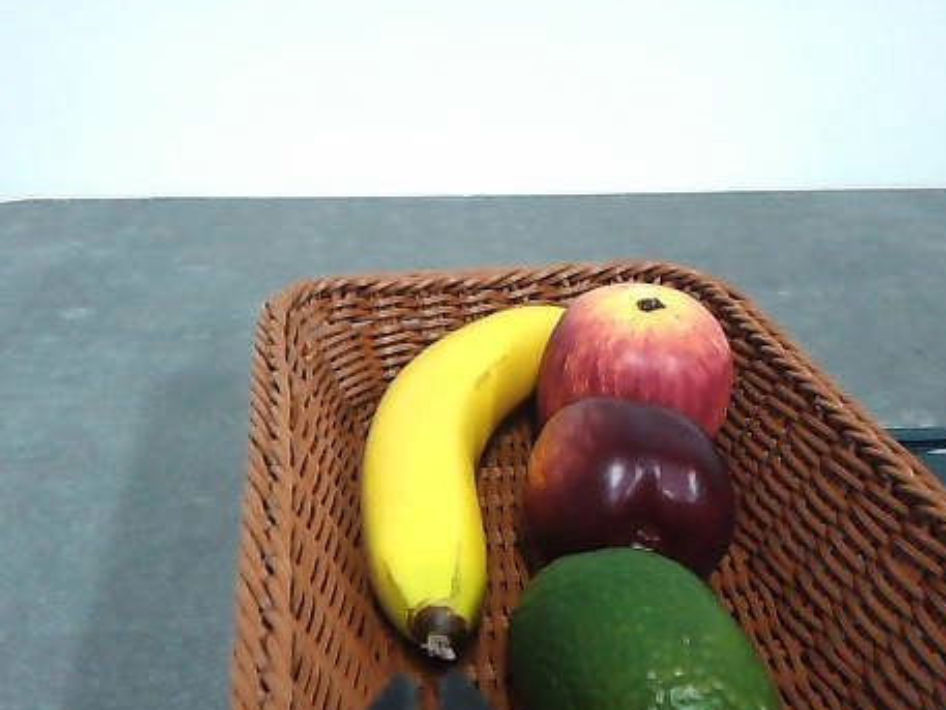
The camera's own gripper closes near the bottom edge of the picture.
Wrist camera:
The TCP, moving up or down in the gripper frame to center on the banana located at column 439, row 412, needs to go 0.9 inches down.
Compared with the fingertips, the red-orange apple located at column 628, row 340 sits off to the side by 2.6 inches right.
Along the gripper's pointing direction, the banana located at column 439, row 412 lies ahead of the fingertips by 8.3 inches.
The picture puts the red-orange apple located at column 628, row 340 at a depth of 12.7 inches.
